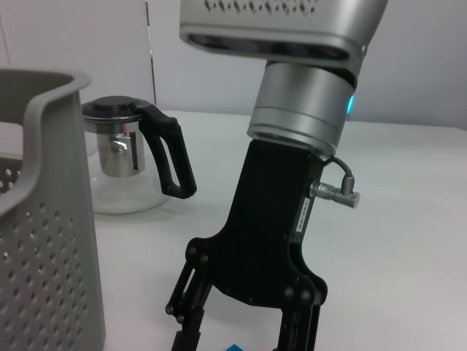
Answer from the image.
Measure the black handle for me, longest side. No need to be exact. About 11cm, I think.
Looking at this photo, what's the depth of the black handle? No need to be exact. Close to 47cm.
